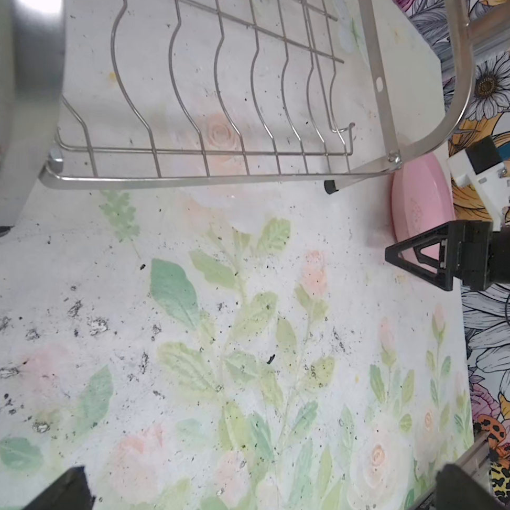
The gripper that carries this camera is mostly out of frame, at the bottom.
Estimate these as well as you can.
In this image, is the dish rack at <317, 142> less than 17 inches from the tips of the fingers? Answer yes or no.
yes
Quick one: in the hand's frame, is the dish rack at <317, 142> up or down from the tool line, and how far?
1.8 inches up
